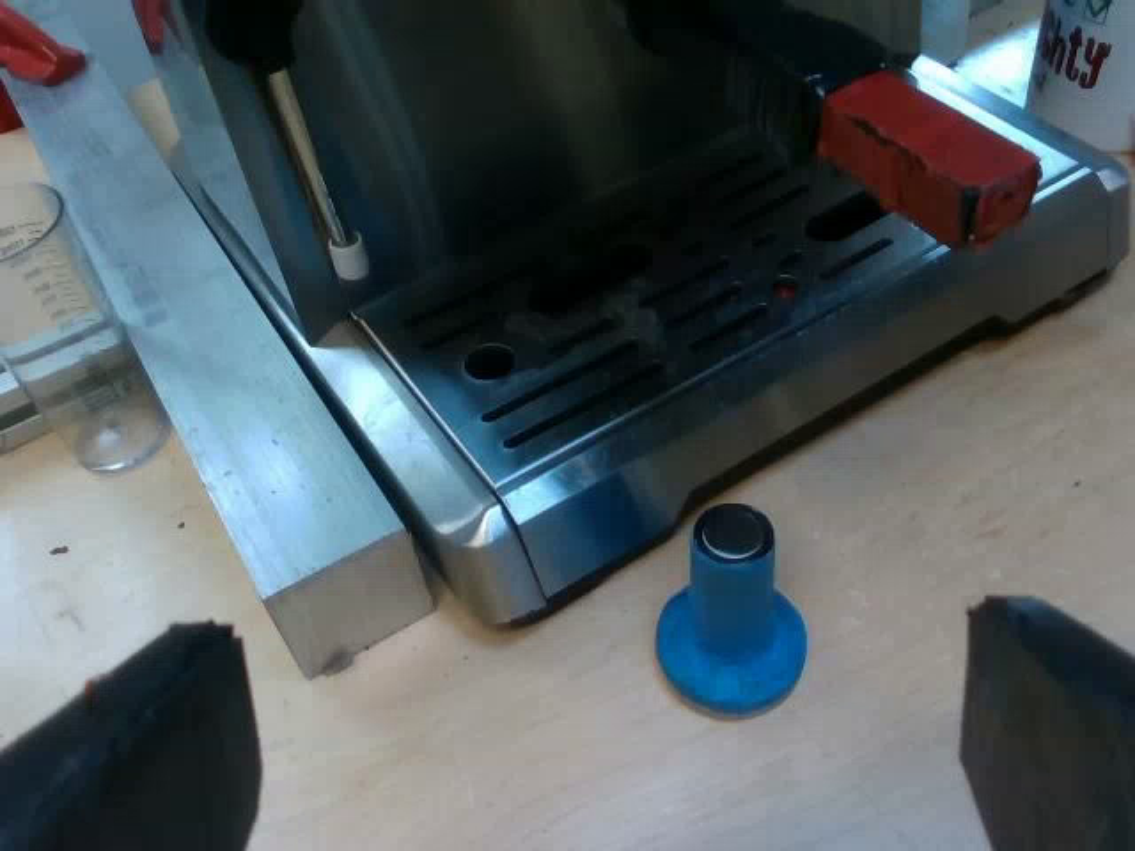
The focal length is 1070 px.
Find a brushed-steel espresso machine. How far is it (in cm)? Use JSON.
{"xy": [444, 107], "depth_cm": 39.0}
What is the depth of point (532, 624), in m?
0.387
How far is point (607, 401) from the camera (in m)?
0.379
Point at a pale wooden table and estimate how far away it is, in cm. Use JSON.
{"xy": [887, 515], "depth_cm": 40.4}
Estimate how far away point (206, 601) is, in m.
0.409
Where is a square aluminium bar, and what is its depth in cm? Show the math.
Location: (231, 426)
Edges: (136, 353), (251, 293)
Span in the image = sqrt((251 - 136)**2 + (353 - 293)**2) = 130 px
True span ~ 5.1 cm
Depth = focal length * true span / span in the image = 1070 * 5.1 / 130 = 42.0 cm
